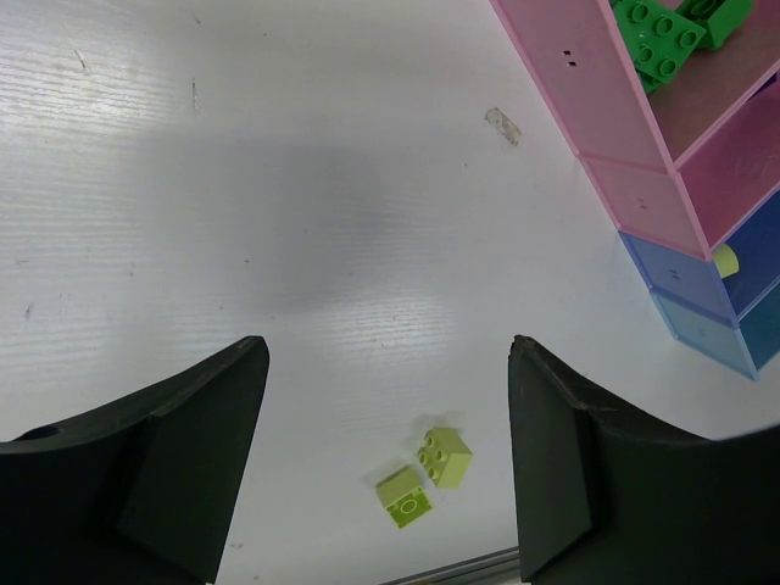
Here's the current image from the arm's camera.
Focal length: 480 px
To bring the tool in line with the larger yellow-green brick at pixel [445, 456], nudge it right.
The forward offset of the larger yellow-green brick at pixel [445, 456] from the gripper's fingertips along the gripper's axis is 5 cm.
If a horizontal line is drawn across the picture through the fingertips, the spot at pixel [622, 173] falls above it.
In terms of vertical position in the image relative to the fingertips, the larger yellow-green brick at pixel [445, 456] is further down.
